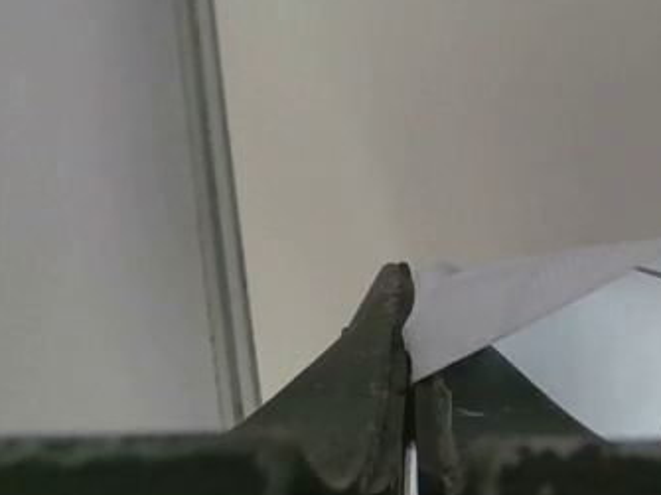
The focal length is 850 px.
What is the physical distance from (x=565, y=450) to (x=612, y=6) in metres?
0.45

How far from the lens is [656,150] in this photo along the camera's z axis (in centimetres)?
42.9

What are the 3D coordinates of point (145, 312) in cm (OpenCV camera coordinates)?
(-11.8, 4.1, 57.2)

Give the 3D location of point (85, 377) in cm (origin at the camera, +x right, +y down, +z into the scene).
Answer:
(-14.1, 7.5, 52.3)

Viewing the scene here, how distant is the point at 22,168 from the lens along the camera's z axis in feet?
1.63

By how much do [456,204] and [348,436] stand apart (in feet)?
1.36

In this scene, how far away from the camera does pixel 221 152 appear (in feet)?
1.89

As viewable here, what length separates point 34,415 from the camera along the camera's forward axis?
0.49m

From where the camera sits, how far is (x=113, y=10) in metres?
0.57

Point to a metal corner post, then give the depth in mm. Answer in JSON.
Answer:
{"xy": [206, 97], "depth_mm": 592}

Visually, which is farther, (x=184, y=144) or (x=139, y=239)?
(x=184, y=144)

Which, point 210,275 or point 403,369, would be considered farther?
point 210,275

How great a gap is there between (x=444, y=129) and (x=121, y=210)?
217mm

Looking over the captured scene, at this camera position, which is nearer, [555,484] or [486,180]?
[555,484]

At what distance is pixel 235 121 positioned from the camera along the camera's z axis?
1.828ft

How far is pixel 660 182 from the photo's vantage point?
428 millimetres

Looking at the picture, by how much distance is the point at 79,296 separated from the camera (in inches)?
20.66

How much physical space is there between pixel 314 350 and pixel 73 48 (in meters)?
0.24
